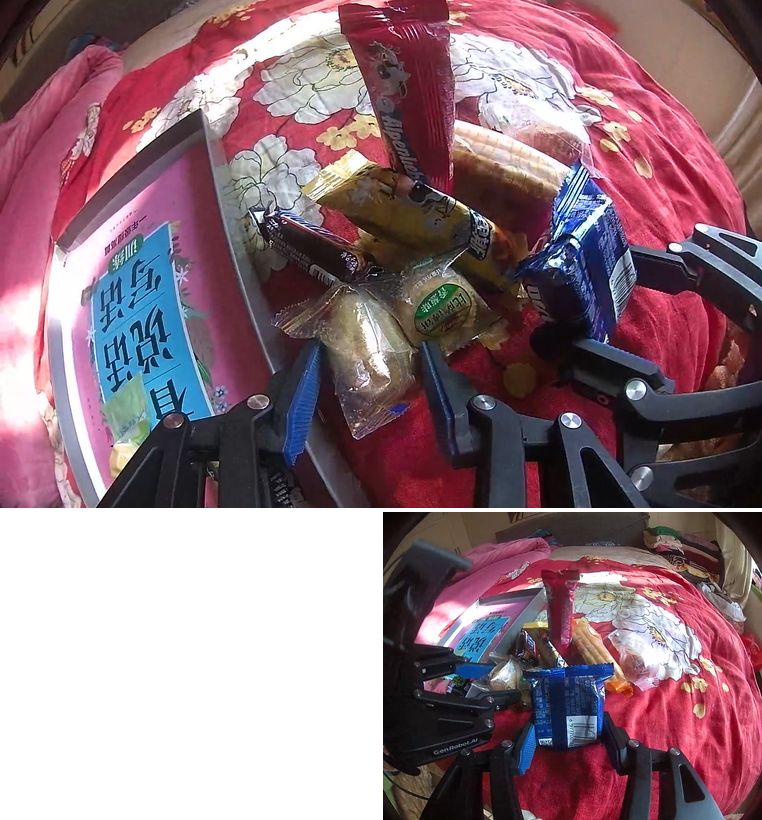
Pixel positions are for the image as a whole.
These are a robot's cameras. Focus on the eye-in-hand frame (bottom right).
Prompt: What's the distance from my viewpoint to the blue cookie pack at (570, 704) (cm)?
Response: 9.7 cm.

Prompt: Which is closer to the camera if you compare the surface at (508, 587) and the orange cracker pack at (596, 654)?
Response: The orange cracker pack at (596, 654).

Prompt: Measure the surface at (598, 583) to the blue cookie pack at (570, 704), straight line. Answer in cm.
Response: 31.9 cm.

